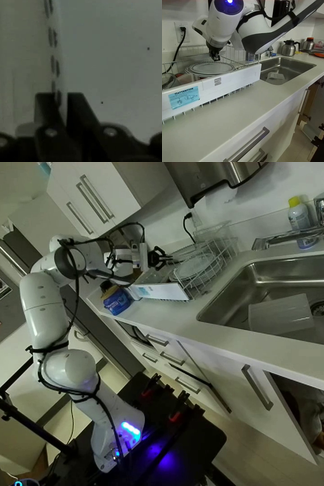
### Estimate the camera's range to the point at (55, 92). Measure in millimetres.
161 mm from the camera.

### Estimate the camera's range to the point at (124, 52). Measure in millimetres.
256 mm from the camera.

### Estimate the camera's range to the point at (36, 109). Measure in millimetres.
157 mm from the camera.

